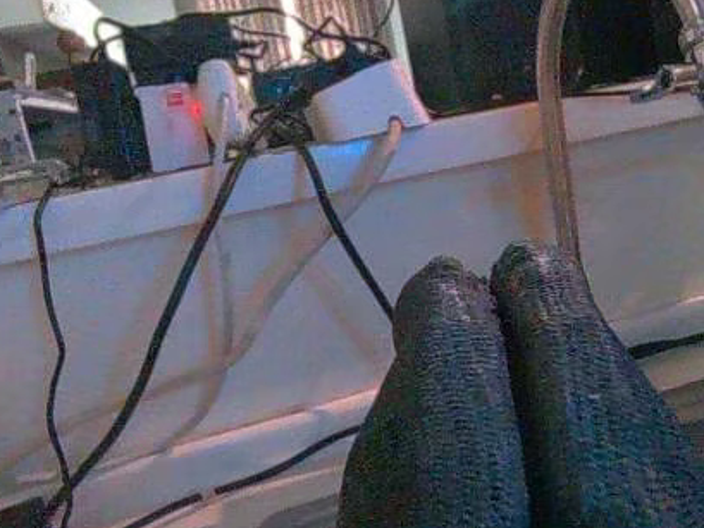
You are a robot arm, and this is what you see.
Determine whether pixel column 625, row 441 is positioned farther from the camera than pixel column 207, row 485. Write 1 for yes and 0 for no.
0

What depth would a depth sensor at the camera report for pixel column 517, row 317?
8.2 cm.

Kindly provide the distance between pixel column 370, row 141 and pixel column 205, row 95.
12.1 cm.

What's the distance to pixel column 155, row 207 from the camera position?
48.4 cm.

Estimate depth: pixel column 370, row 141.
48.7 cm.

